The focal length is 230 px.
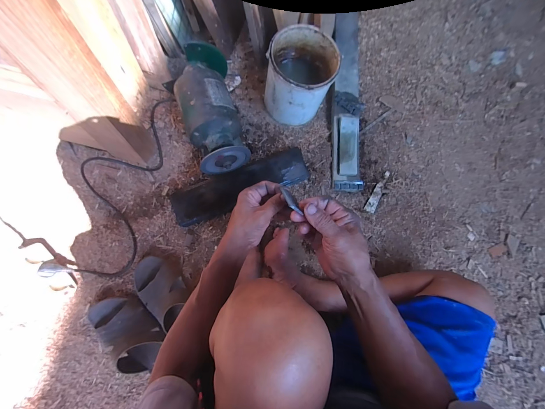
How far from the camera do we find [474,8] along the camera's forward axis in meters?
0.889

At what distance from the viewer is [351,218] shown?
32.9 centimetres

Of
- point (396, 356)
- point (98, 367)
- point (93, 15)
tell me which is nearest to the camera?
point (396, 356)

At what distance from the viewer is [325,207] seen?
344 mm

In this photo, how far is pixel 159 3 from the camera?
23.72 inches

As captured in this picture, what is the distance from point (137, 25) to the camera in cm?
55.1

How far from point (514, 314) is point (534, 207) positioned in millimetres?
332

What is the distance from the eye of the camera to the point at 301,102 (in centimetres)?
60.5

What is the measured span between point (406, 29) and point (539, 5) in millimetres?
563

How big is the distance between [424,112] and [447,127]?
90 millimetres

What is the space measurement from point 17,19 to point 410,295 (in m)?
0.801

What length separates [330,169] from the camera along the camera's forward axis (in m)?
0.682

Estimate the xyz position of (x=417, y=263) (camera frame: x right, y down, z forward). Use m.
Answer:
(0.409, 0.165, 0.652)

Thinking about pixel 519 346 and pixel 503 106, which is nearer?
pixel 519 346

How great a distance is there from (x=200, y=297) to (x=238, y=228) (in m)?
0.124

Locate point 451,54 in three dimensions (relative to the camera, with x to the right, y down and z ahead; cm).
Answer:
(65.5, -55.2, 85.0)

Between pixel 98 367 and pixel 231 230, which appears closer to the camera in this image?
pixel 231 230

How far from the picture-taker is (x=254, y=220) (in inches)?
14.52

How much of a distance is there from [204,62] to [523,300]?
1060 millimetres

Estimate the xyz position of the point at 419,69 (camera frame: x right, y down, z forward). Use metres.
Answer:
(0.519, -0.476, 0.816)

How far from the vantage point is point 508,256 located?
0.662 m

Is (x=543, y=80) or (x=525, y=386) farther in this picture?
(x=543, y=80)

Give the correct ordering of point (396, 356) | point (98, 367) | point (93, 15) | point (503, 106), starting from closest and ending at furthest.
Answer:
point (396, 356) → point (93, 15) → point (98, 367) → point (503, 106)
